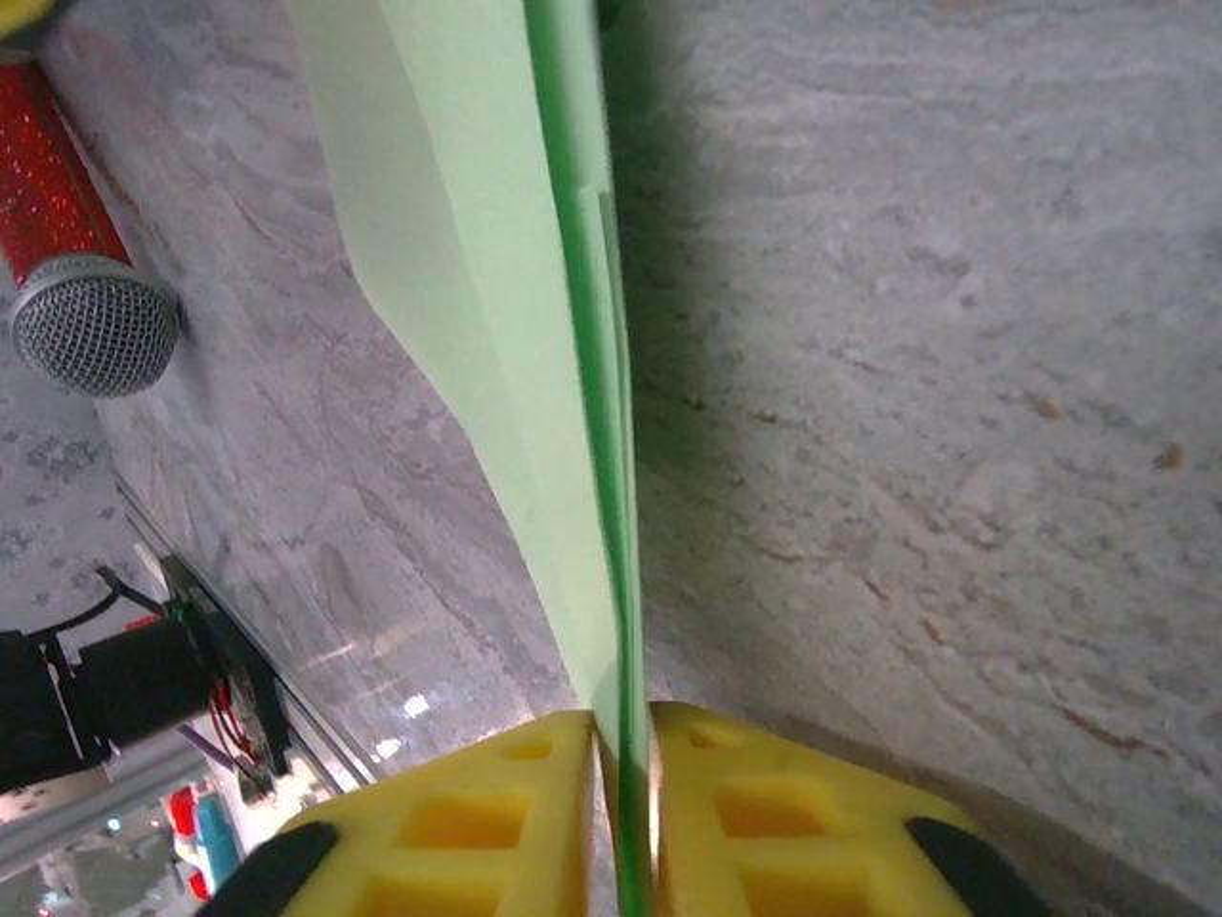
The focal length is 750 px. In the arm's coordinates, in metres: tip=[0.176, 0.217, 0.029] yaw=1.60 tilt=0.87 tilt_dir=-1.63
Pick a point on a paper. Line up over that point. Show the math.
Paper: at (455, 109)
Spot straight below the gripper: (717, 682)
Gap right in the picture ≈ -0.047 m
Gap up in the picture ≈ 0.075 m
Picture right, in the arm's axes = (cos(yaw), sin(yaw)) = (cos(1.60), sin(1.60)) = (-0.029, 1.000)
Picture up, in the arm's axes = (-sin(yaw), cos(yaw)) = (-1.000, -0.029)
Move = gap right · picture right + gap up · picture up = -0.047 · (-0.029, 1.000) + 0.075 · (-1.000, -0.029) = (-0.074, -0.049) m
Goal = tip + move = (0.176, 0.217) + (-0.074, -0.049) = (0.102, 0.168) m
Distance to move = √((-0.074)² + (-0.049)²) = 0.089 m
Already lined up (within 0.02 m)? 0.089 ≥ 0.02, so no
